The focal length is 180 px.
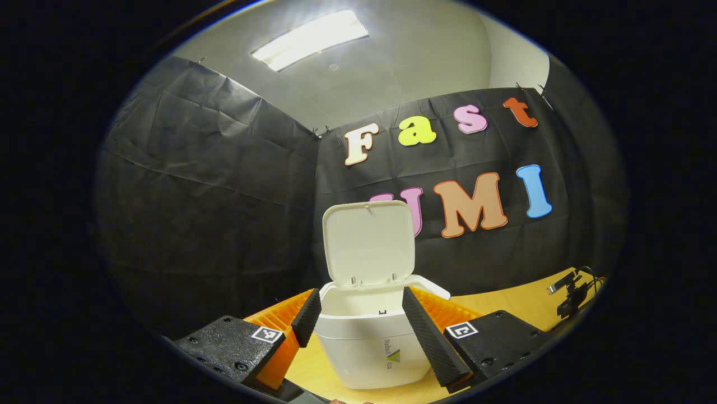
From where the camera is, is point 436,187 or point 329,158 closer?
point 436,187

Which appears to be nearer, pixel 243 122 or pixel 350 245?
pixel 350 245

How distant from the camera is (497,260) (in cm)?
58.7

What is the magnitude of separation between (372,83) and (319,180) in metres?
1.23

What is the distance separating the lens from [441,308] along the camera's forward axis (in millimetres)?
89

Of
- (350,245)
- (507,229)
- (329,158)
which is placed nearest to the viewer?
(350,245)

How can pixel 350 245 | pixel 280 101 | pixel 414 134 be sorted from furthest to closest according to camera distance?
pixel 280 101
pixel 414 134
pixel 350 245

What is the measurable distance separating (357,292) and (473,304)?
0.53 meters

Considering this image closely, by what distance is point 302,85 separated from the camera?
4.382 feet

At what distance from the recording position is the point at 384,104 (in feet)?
5.14

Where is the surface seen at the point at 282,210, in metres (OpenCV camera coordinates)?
(-0.384, 0.038, 0.835)

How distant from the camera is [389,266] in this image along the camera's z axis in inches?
14.19

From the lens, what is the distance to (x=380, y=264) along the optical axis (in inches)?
14.17

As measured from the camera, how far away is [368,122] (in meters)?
1.04

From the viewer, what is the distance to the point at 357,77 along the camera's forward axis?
127.5cm

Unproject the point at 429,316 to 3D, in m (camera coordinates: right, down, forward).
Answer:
(0.044, 0.079, 0.082)

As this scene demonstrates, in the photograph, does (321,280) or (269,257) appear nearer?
(269,257)

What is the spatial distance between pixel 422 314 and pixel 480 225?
770 millimetres

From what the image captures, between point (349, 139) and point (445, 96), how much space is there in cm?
70.4

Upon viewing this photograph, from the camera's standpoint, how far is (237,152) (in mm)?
591

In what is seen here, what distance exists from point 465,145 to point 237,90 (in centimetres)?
116.7

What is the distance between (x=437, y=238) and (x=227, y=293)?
949 millimetres

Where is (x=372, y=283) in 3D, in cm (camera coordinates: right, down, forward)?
(3.2, 20.0, 35.7)
